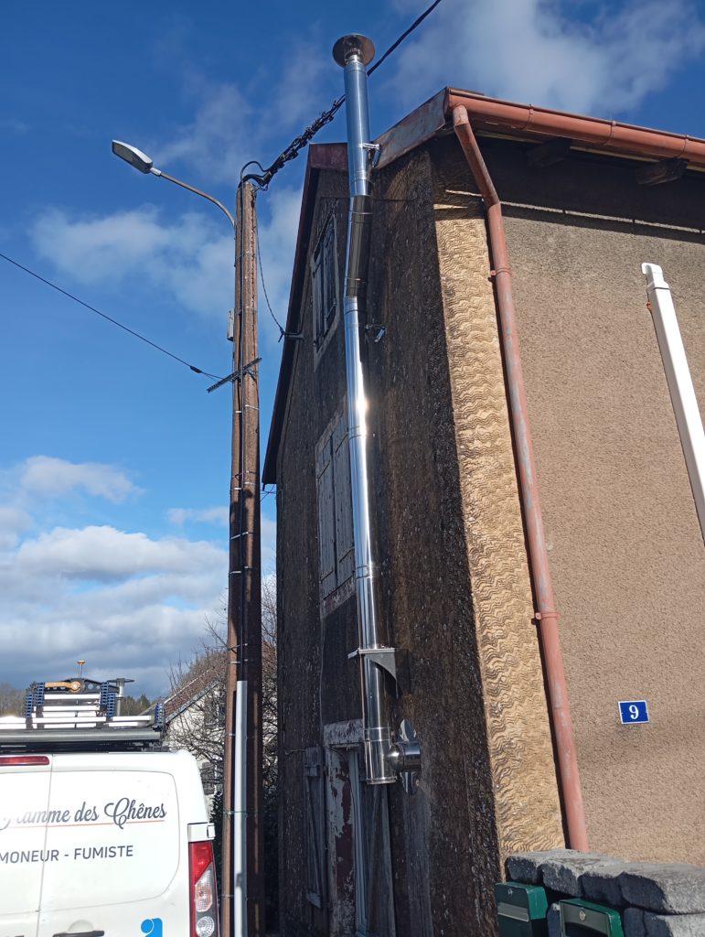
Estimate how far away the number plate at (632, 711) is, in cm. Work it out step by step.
Edges: (618, 712), (648, 712)
Real size ≈ 14.3 cm
Size in the image = 648 − 618 = 30 px
Focal length ≈ 760 px
Depth = focal length × real size / size in the image = 760 × 14.3 / 30 = 362.3 cm
